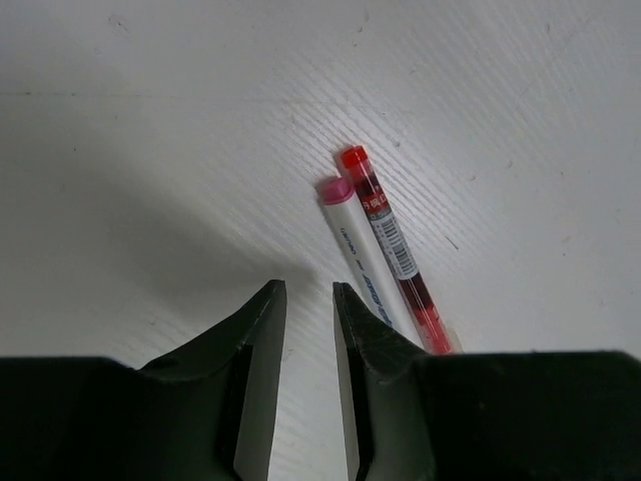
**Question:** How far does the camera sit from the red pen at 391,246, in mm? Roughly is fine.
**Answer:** around 166 mm

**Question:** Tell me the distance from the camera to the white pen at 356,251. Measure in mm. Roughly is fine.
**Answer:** around 163 mm

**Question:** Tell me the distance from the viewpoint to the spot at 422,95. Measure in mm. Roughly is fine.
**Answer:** around 155 mm

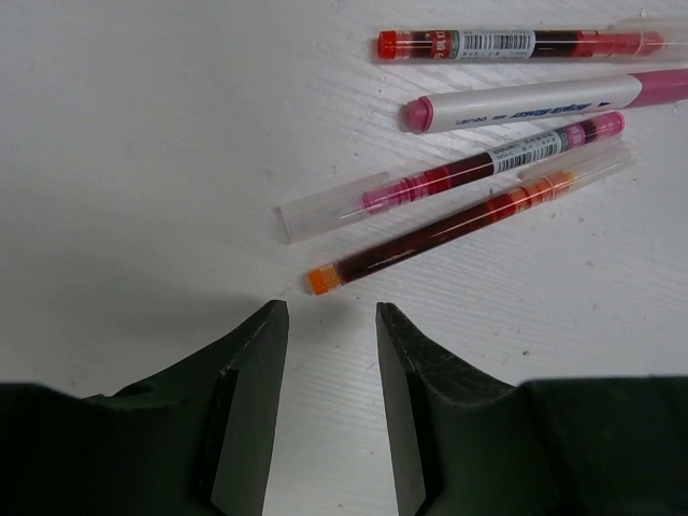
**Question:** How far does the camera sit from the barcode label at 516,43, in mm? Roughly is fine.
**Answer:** around 157 mm

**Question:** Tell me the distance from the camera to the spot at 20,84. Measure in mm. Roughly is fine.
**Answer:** around 140 mm

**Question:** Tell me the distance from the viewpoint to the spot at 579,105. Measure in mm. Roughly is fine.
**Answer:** around 168 mm

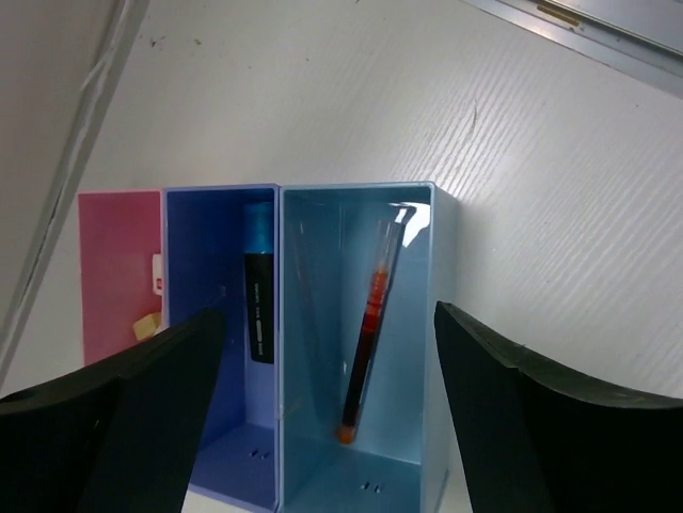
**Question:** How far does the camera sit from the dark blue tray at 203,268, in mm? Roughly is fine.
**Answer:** around 253 mm

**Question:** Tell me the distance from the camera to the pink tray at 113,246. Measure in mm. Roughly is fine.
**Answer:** around 274 mm

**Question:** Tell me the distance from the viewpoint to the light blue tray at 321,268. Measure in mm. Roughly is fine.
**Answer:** around 238 mm

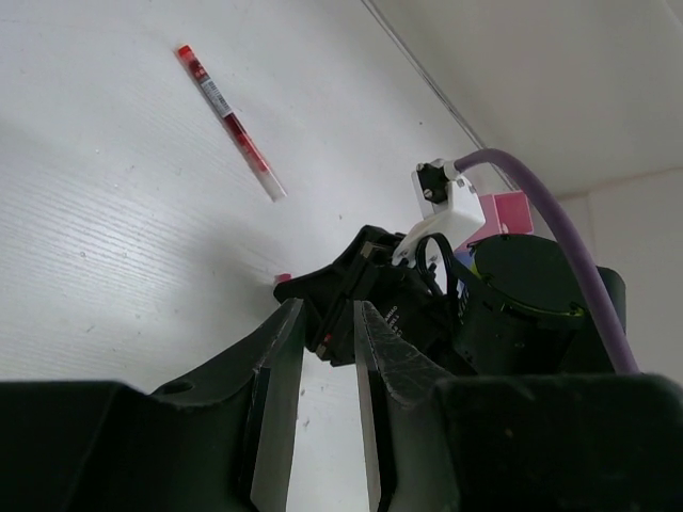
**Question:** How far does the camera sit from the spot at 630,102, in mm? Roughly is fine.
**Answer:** around 672 mm

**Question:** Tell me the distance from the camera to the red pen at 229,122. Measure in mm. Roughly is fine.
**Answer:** around 344 mm

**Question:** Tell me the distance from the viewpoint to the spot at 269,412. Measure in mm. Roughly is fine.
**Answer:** around 87 mm

